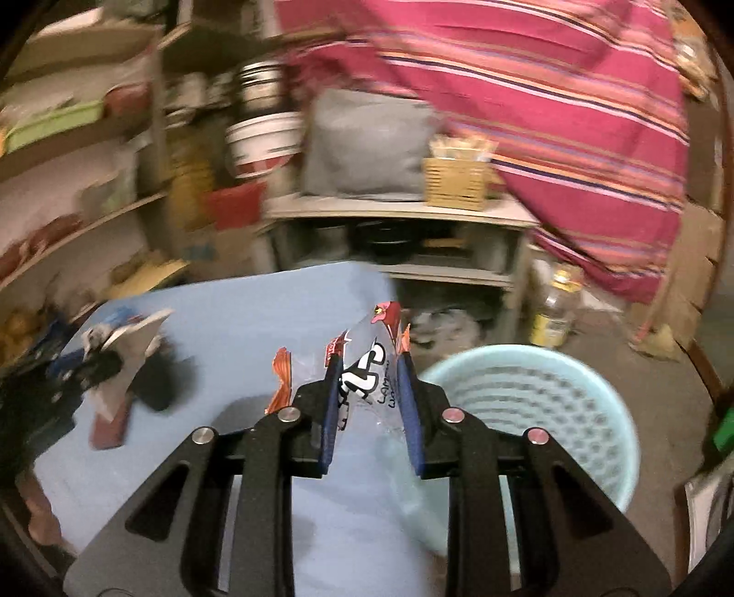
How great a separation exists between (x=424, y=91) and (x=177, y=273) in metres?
1.08

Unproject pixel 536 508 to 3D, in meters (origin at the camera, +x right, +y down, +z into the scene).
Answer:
(0.039, 0.050, 0.042)

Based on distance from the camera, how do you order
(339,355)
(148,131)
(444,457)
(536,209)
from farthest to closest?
(536,209) → (148,131) → (339,355) → (444,457)

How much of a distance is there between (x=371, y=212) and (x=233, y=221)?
0.46 m

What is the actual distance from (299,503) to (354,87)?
1.18 m

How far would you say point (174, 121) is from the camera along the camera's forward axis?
759 millimetres

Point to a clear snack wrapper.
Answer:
(367,368)

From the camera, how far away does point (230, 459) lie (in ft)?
0.20

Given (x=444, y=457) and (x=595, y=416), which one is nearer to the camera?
(x=444, y=457)

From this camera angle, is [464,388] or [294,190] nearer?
[464,388]

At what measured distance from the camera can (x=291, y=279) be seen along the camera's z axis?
0.52 meters

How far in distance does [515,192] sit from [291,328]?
3.031 feet

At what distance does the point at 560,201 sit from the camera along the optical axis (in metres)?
0.85

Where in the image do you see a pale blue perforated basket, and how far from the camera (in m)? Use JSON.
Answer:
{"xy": [542, 395], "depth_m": 0.295}

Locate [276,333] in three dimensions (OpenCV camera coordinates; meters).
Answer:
(-0.128, 0.058, 0.386)

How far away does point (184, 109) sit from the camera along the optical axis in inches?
29.48

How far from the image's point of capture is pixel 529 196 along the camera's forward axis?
0.88m

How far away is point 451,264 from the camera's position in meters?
0.85

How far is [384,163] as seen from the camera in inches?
29.33
